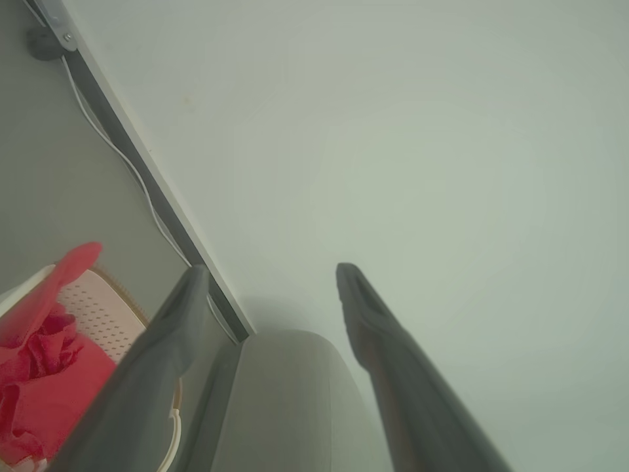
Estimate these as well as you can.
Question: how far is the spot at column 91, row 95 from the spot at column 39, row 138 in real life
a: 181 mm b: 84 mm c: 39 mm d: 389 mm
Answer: a: 181 mm

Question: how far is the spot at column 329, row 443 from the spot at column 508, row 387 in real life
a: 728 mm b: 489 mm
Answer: a: 728 mm

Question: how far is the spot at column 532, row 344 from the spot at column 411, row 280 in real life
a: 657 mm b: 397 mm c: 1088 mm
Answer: b: 397 mm

